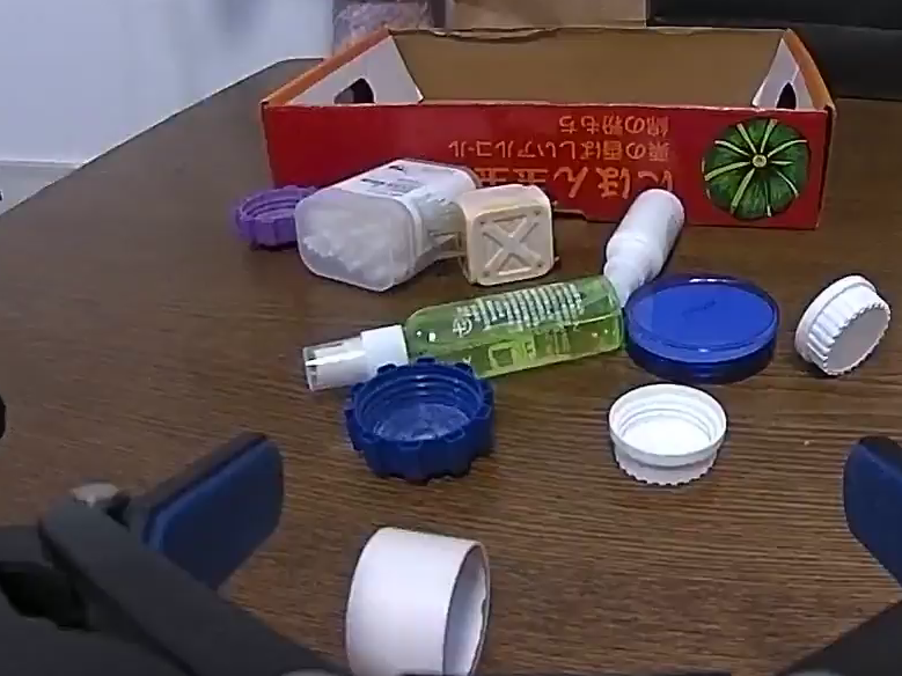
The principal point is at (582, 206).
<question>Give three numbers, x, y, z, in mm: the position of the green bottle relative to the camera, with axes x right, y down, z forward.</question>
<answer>[-3, 32, 348]</answer>
